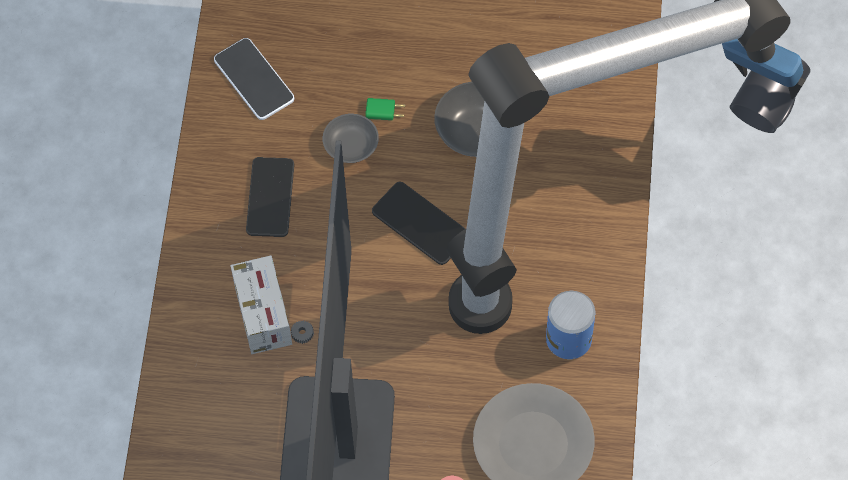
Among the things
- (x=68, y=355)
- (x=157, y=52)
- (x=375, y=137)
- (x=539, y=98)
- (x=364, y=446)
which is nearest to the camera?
(x=539, y=98)

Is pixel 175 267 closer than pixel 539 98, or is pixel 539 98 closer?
pixel 539 98

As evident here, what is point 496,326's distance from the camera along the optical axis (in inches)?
145.86

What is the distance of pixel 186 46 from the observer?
494.3cm

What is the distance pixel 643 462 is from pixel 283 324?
1.120 m

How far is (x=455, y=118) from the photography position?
12.757ft

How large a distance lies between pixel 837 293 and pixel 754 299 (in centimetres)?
16.9

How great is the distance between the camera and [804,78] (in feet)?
11.847

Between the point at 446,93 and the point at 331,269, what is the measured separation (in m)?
0.663

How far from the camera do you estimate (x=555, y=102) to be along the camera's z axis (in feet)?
12.821

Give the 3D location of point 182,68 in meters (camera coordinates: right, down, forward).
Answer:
(-0.516, -0.366, 4.919)

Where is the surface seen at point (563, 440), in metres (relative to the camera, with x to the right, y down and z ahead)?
(0.220, 0.316, 3.631)

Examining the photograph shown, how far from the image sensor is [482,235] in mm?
3458

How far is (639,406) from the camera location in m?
4.561

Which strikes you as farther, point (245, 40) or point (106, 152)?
point (106, 152)

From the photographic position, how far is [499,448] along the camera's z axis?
3.627m

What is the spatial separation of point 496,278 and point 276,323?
363 mm
